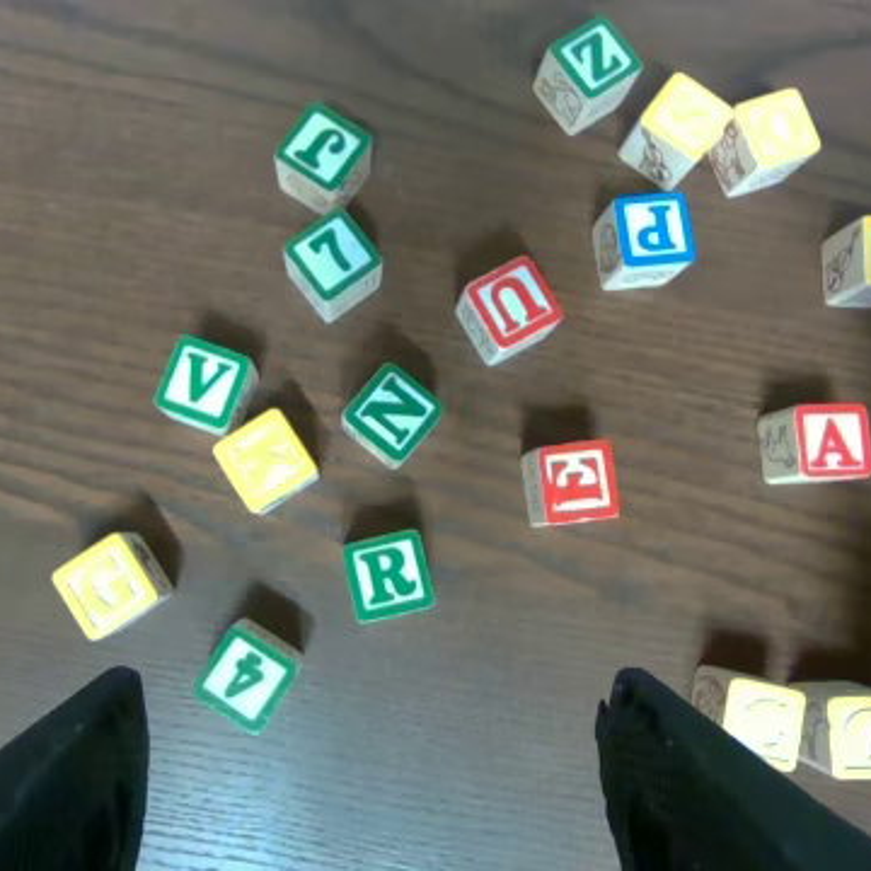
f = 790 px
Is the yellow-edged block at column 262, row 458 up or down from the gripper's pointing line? Down.
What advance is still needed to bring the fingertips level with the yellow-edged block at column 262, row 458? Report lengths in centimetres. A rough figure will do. 19 cm.
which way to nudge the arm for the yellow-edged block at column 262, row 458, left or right Left.
